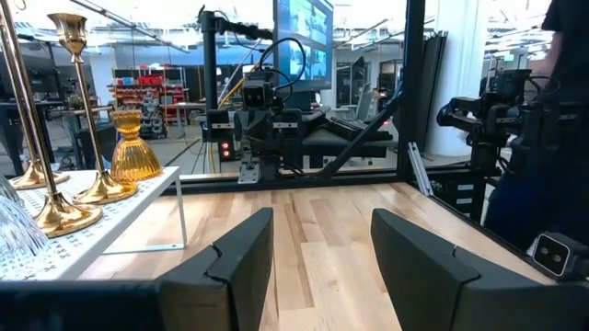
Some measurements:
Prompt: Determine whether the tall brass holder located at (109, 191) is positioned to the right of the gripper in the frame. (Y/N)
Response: N

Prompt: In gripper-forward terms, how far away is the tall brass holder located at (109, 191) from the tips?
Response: 22.5 centimetres

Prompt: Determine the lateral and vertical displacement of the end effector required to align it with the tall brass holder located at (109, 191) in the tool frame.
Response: left by 23.6 centimetres, down by 9.2 centimetres

